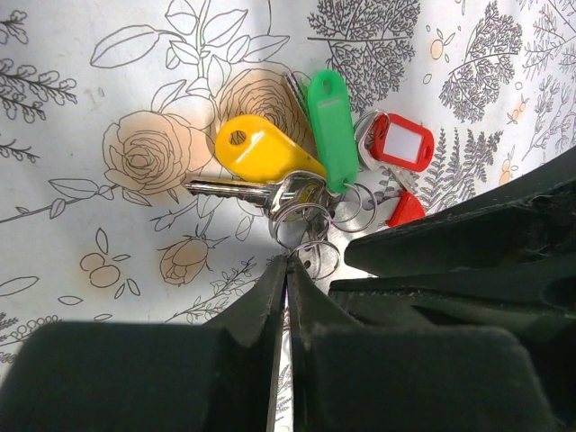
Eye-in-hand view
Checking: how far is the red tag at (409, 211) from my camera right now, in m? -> 0.182
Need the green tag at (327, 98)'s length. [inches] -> 1.9
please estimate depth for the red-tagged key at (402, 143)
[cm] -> 16.6
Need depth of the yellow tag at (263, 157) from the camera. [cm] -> 12.1
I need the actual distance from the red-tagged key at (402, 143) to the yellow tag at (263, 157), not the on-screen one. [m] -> 0.079
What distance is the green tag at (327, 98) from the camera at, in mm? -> 131
